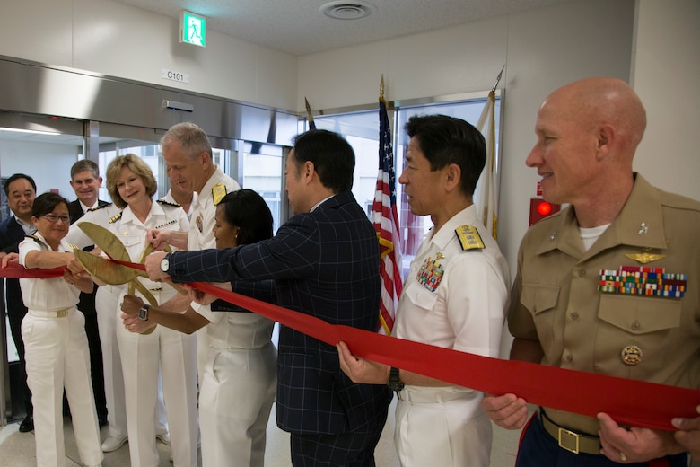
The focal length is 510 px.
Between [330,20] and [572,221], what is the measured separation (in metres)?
3.88

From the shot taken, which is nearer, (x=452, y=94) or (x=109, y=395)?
(x=109, y=395)

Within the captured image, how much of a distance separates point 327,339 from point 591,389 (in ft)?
2.52

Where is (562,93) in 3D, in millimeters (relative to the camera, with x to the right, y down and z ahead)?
(503, -330, 1209)

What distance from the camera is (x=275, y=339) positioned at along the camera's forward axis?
5.49 metres

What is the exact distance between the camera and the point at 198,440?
3.39m

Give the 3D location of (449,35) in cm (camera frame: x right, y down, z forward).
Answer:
(91, -182, 471)

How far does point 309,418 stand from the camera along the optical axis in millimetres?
1711

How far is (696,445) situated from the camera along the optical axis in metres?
1.00

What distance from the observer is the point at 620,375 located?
3.85 ft

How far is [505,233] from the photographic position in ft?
14.6

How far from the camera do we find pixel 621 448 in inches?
42.5

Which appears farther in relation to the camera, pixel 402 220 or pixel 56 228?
pixel 402 220

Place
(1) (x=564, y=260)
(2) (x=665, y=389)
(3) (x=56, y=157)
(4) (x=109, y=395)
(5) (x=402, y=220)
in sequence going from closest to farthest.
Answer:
1. (2) (x=665, y=389)
2. (1) (x=564, y=260)
3. (4) (x=109, y=395)
4. (3) (x=56, y=157)
5. (5) (x=402, y=220)

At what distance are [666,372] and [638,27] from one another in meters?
1.87

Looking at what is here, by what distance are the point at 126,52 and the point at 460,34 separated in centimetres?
294

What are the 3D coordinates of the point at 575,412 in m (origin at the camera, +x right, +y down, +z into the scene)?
(0.51, 0.40, 1.15)

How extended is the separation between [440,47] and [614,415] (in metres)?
4.25

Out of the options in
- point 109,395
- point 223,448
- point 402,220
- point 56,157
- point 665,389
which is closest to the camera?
point 665,389

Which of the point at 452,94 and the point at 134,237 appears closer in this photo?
the point at 134,237

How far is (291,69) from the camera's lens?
5.79 meters

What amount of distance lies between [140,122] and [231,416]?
10.8ft

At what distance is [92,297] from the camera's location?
12.0 ft
